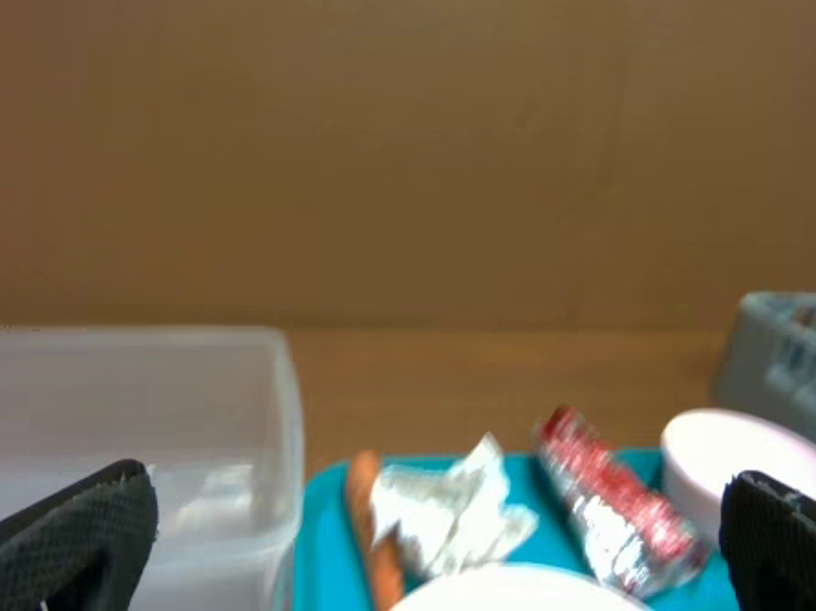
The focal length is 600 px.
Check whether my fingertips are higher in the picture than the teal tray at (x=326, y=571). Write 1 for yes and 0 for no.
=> 1
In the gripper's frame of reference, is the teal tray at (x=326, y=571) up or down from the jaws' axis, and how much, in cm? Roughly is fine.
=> 22cm down
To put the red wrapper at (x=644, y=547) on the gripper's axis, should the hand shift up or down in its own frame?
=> down
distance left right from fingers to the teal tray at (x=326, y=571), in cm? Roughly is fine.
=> 6cm left
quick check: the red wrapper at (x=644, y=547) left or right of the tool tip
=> right
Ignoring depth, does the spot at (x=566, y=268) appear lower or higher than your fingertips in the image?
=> higher
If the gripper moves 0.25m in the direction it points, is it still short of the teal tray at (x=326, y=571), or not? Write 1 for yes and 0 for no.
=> 0
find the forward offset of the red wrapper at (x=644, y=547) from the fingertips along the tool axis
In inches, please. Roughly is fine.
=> 7in
